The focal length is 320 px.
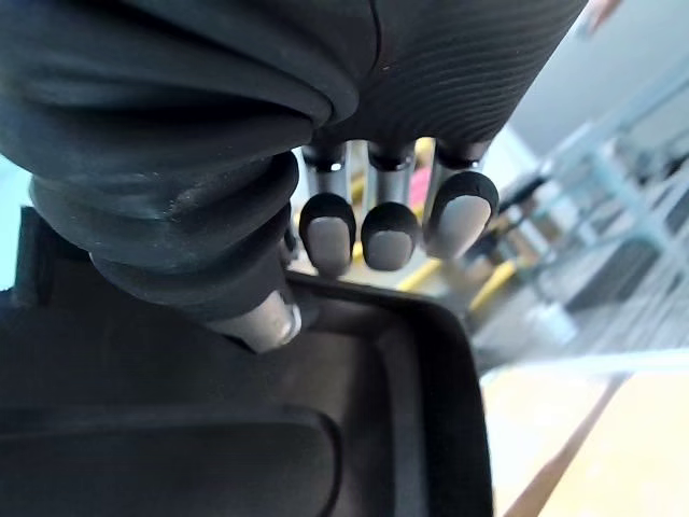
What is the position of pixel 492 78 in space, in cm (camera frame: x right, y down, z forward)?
(3.2, -3.9, 6.6)

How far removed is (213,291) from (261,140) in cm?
3.5

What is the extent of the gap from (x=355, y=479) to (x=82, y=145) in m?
0.183

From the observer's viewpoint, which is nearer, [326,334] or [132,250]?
[132,250]

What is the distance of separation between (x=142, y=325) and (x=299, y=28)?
0.477ft

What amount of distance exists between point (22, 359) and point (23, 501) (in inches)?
2.17

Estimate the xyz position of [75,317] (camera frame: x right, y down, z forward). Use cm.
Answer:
(-11.4, 2.0, 14.2)

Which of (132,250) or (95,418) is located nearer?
(132,250)

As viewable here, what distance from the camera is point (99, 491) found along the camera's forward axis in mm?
124

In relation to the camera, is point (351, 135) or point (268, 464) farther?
point (268, 464)

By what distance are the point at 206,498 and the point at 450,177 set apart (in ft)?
0.518

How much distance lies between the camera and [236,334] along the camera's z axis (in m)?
0.096

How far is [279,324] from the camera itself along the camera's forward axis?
0.102 metres

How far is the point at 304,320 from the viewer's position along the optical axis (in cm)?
13.3

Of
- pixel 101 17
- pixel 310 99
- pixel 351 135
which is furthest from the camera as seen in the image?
pixel 351 135

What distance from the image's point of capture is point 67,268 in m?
0.145

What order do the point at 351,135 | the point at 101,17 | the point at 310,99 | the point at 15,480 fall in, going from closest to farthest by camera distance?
the point at 101,17, the point at 310,99, the point at 351,135, the point at 15,480

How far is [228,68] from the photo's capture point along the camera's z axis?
43 mm

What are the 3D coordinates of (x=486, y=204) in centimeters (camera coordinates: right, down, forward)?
(4.7, -2.1, 10.1)

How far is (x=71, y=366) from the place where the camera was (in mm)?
135

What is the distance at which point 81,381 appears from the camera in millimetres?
135

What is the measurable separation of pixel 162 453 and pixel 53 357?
0.200ft

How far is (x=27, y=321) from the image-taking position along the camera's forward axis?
5.28 inches
